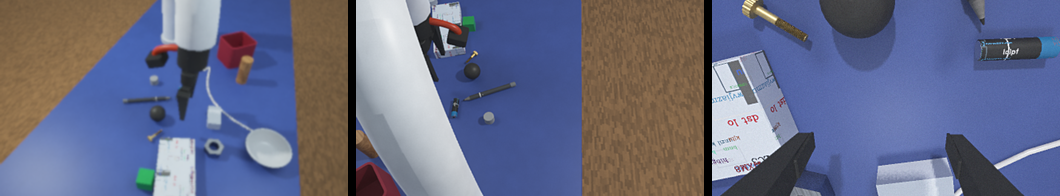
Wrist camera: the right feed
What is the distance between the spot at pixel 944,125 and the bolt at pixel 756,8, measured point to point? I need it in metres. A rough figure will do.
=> around 0.15m
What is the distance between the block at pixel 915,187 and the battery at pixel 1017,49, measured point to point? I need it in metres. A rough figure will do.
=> around 0.12m
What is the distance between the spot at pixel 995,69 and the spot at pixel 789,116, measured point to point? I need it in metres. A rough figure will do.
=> around 0.16m
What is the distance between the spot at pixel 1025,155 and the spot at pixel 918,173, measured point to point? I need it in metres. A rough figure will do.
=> around 0.09m
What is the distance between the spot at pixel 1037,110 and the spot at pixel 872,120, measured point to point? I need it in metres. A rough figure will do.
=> around 0.13m
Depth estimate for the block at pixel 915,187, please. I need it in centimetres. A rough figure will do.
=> around 18cm
